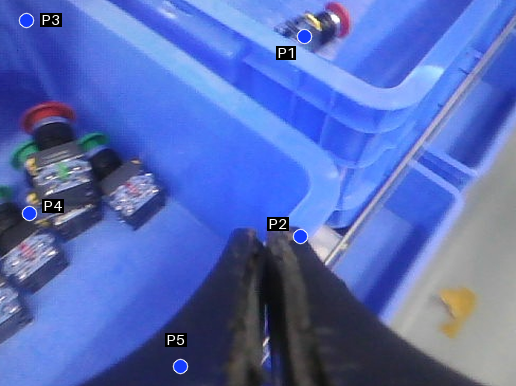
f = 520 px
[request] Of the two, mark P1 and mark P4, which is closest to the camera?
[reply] mark P4
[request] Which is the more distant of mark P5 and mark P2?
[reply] mark P2
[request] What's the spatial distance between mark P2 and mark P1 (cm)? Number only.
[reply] 40
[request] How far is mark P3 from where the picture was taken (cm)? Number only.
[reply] 37
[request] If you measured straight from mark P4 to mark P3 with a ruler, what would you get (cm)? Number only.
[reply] 14
